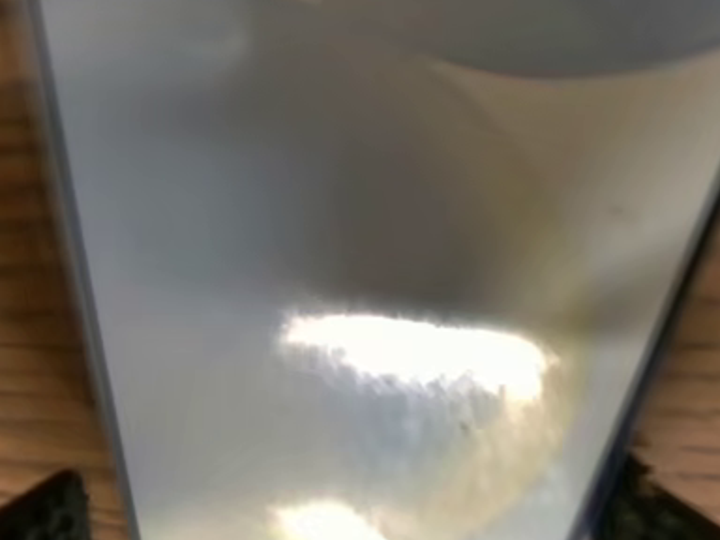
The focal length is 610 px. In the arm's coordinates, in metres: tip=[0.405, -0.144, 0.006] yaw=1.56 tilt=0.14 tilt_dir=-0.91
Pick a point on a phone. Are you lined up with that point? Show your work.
Phone: pixel (400, 145)
Going straight down, the gripper lands at: (318, 503)
Error right in the picture ≈ 0.008 m
Error up in the picture ≈ 0.058 m
Picture right, in the arm's axes = (cos(yaw), sin(yaw)) = (cos(1.56), sin(1.56)) = (0.011, 1.000)
Picture up, in the arm's axes = (-sin(yaw), cos(yaw)) = (-1.000, 0.011)
Move = error right × picture right + error up × picture up = 0.008 × (0.011, 1.000) + 0.058 × (-1.000, 0.011) = (-0.058, 0.009) m
Goal = tip + move = (0.405, -0.144) + (-0.058, 0.009) = (0.347, -0.135) m
Distance to move = √((-0.058)² + 0.009²) = 0.059 m
Lined up (within 0.02 m)? 0.059 ≥ 0.02, so no
